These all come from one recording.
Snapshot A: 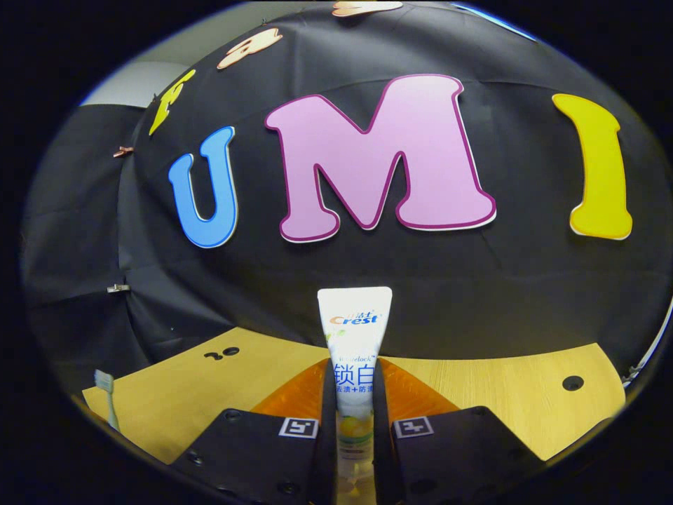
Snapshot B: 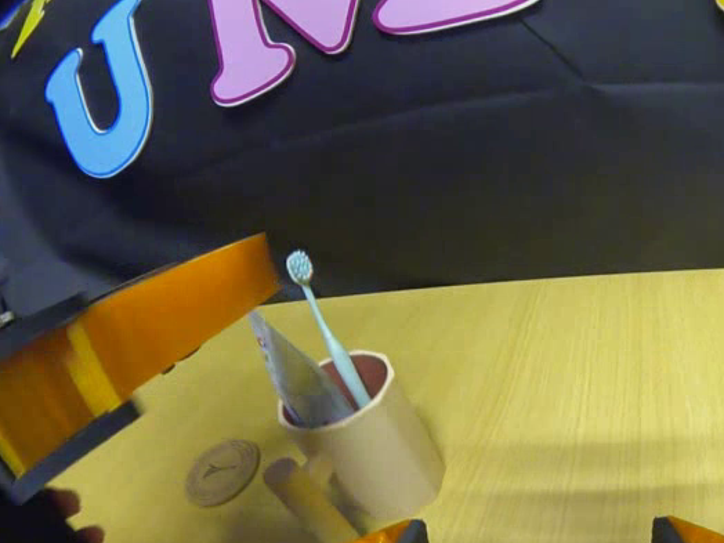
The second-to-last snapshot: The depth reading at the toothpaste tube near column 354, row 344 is 0.129 m.
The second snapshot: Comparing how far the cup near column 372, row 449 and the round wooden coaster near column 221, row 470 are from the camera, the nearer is the cup.
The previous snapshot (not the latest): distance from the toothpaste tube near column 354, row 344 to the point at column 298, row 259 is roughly 0.324 m
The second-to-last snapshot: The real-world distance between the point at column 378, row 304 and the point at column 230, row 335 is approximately 0.743 m.
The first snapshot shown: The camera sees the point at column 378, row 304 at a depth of 0.144 m.
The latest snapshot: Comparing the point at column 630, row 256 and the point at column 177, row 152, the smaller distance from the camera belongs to the point at column 630, row 256.
